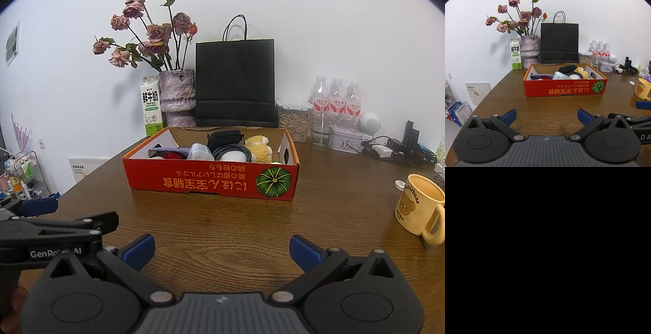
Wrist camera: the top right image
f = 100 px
(1) I need the actual distance from the black paper bag located at x=559, y=42 to the orange-red cardboard box located at x=565, y=88, not the on-screen one.
Solution: About 388 millimetres.
(2) Say the depth of the point at x=477, y=95.
Solution: About 962 millimetres.
(3) Would you say the point at x=536, y=55 sits under 300 millimetres away from the camera?
Solution: No.
(4) Tell me if the yellow plush toy located at x=583, y=74 is beyond 200 millimetres from the camera.
Solution: Yes.
(5) Who's farther from the camera here, the orange-red cardboard box located at x=565, y=88 or the milk carton located at x=515, y=55?
Solution: The milk carton.
(6) Tell me how far it is between the point at x=574, y=94 and the yellow plush toy located at x=583, y=74.
Solution: About 132 millimetres.
(7) What's the additional depth of the black paper bag located at x=559, y=42 compared with the small white bottle located at x=559, y=76?
Solution: About 213 millimetres.
(8) How far does the black pouch located at x=567, y=68 lie from the point of view of this shot?
Solution: About 413 millimetres.
